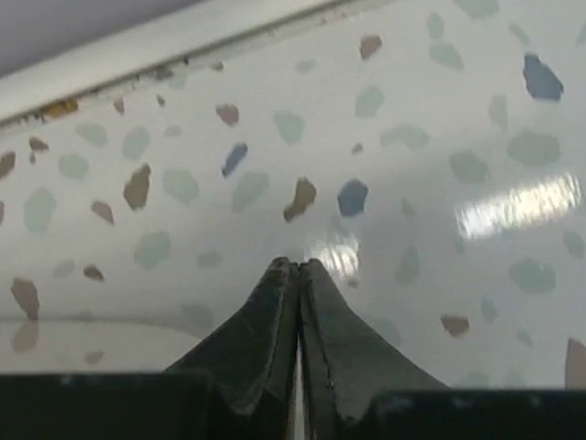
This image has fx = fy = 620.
farther from viewpoint pixel column 526, row 167 vs pixel column 21, row 126: Pixel column 21, row 126.
nearer the camera, pixel column 90, row 92 or pixel column 435, row 156: Pixel column 435, row 156.
estimated 3D distance, pixel column 21, row 126 to pixel column 90, row 92: 38 mm.
distance from pixel column 435, row 156 to pixel column 364, row 57: 51 mm.
front-most of pixel column 370, row 357, pixel column 364, row 57: Pixel column 370, row 357.
